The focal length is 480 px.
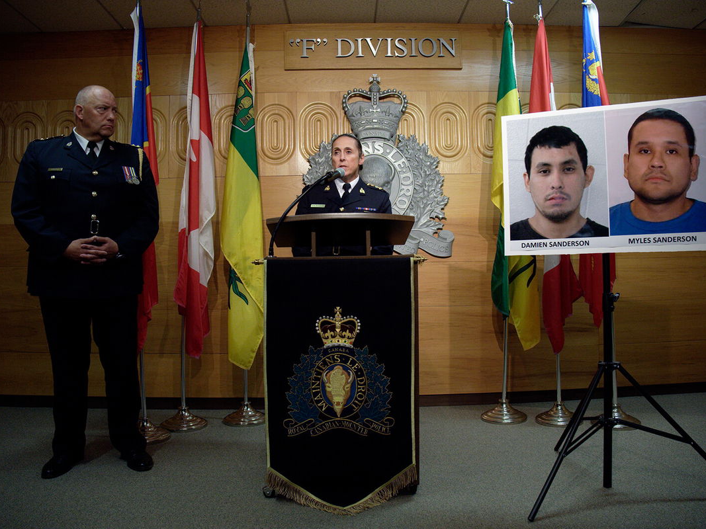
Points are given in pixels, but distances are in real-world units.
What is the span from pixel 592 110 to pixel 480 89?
5.97 ft

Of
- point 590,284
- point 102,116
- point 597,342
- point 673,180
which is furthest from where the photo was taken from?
point 597,342

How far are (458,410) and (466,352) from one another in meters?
0.40

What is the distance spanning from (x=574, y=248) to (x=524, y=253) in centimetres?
18

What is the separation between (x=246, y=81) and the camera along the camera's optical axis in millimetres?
3096

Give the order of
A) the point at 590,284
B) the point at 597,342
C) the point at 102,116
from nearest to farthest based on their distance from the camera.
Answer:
the point at 102,116 → the point at 590,284 → the point at 597,342

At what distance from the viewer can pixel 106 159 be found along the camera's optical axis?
228 cm

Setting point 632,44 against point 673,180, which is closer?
point 673,180

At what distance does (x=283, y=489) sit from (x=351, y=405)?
1.38ft

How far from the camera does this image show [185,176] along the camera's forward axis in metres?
3.04

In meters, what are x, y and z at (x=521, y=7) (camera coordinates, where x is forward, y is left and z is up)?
(3.31, -1.16, 1.77)

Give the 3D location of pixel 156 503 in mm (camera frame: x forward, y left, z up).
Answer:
(1892, 765, -932)

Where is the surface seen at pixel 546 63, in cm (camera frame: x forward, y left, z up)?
(306, -123, 128)

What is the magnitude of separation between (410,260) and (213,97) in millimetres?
2322

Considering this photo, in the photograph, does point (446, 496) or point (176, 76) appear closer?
point (446, 496)

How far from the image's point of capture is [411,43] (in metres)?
3.46

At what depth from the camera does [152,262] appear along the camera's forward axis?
282 cm

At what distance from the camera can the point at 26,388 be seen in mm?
3457

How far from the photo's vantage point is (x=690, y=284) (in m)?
3.56

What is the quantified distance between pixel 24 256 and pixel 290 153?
2.05 metres

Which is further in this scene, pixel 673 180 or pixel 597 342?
pixel 597 342

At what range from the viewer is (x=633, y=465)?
2.18 metres

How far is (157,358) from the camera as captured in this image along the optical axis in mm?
3405
